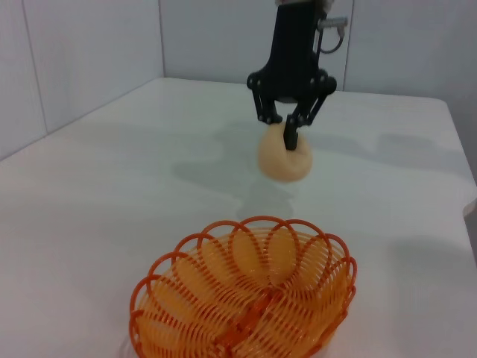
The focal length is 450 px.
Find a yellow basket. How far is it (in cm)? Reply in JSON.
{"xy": [264, 291], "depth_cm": 36.6}
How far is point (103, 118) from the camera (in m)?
0.75
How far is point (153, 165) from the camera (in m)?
0.59
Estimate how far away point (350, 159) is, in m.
0.62
